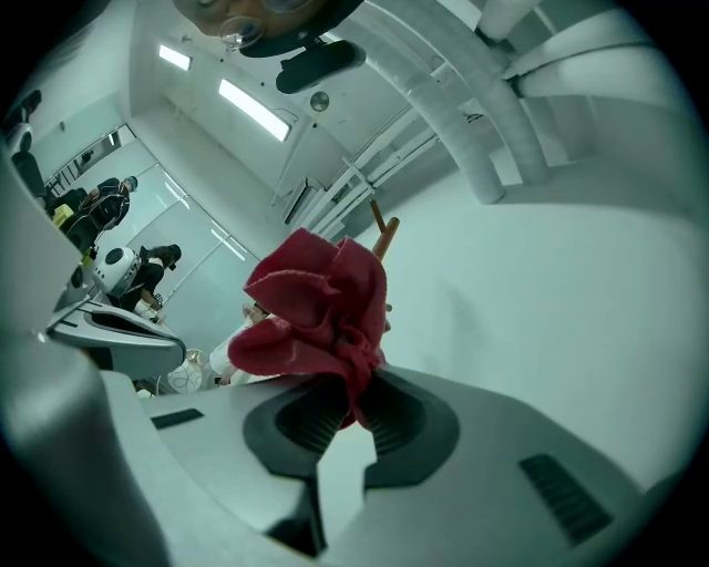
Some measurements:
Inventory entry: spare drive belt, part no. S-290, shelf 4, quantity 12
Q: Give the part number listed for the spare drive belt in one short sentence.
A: The part number is S-290.
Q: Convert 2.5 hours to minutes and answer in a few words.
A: 150 minutes
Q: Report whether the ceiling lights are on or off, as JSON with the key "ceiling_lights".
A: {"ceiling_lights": "on"}
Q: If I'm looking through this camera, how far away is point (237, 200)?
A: 82.7 in.
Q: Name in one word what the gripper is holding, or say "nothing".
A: Cloth
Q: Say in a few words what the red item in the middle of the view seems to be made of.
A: Soft, fuzzy fabric
